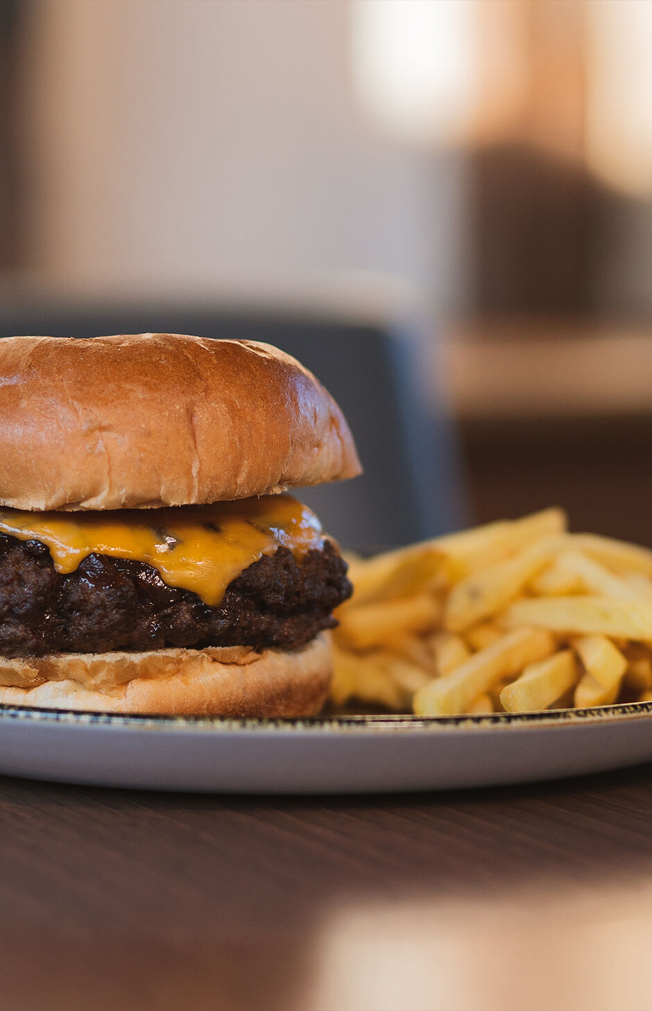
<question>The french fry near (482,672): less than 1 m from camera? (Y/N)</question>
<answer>Y.</answer>
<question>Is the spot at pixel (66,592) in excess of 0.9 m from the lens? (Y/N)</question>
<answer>N.</answer>
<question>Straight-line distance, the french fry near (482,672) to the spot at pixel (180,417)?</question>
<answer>0.117 m.</answer>
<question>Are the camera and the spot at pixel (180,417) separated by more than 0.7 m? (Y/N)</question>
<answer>N.</answer>
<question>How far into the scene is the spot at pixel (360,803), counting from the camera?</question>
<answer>0.423 m.</answer>
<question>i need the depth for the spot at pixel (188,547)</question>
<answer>0.475 m.</answer>
